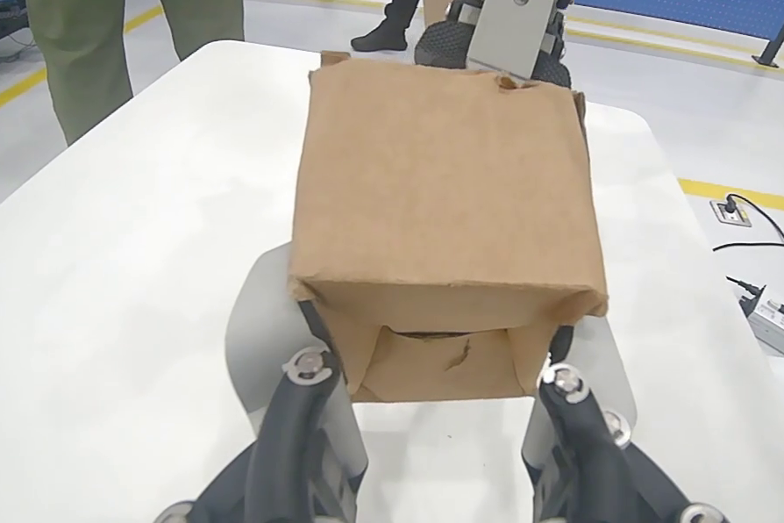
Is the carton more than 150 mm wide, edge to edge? no
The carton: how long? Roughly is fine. 108 mm
